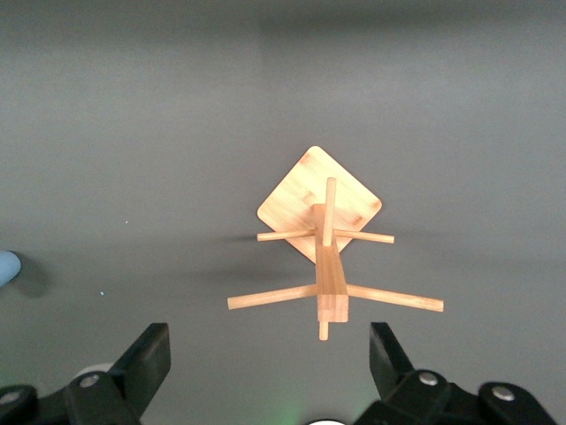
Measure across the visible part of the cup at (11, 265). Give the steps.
Real size ≈ 5.6 cm
Opposite edges: (11, 251), (11, 281)
Size in the image = 281 - 251 = 30 px
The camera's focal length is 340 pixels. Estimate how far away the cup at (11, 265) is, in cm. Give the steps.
Depth = focal length · real size / size in the image = 340 · 5.6 / 30 = 63.5 cm
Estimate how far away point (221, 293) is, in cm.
65.8
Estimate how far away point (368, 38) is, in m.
0.540
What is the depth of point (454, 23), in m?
0.528
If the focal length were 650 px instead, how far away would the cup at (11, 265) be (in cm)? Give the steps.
Depth = focal length · real size / size in the image = 650 · 5.6 / 30 = 121.3 cm
